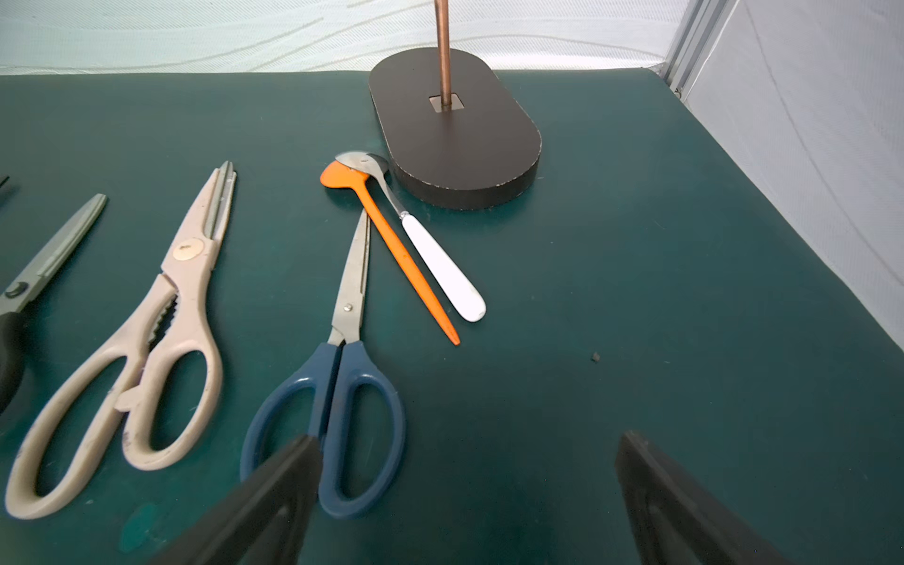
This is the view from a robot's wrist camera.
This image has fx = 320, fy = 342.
Q1. Is the gripper's aim off the blue scissors near column 334, row 377 by no more than 2 inches?
[a] No
[b] Yes
A1. a

Q2. distance from fingertips to the pinched scissors near column 133, row 395?
[a] 6.7 inches
[b] 4.5 inches
A2. a

Q3. What is the projected distance from the fingertips to the blue scissors near column 334, row 377 along the approach direction?
[a] 7.4 inches
[b] 4.3 inches
[c] 2.5 inches
A3. c

